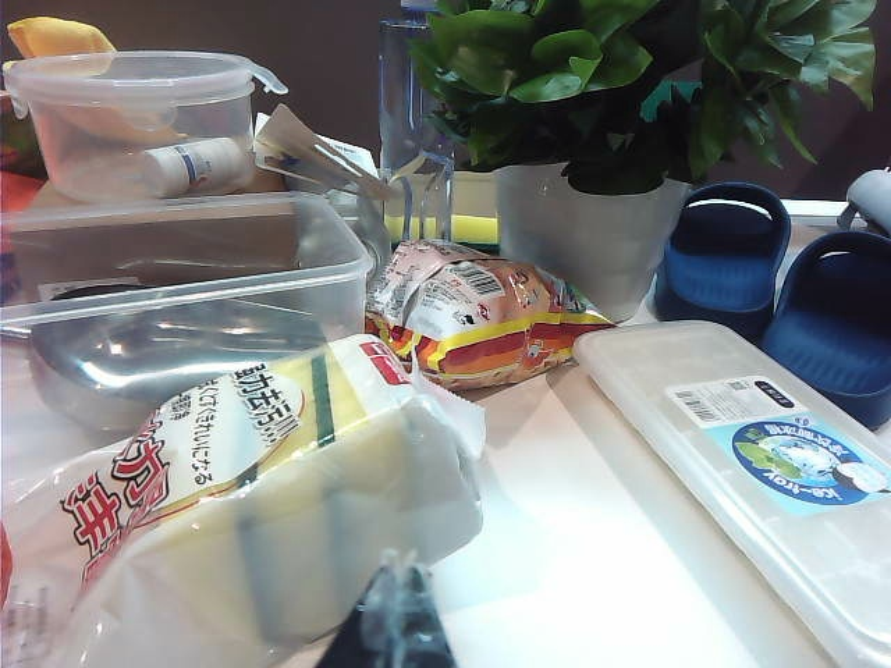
(1) Fingertips to the box seen at 183,244: how far? I need it in mm. Write 'none' for anything that's not in the picture.
Solution: around 373mm
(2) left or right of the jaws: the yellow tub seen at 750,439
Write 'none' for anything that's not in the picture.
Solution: none
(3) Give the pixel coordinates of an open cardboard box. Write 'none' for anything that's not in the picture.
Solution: none
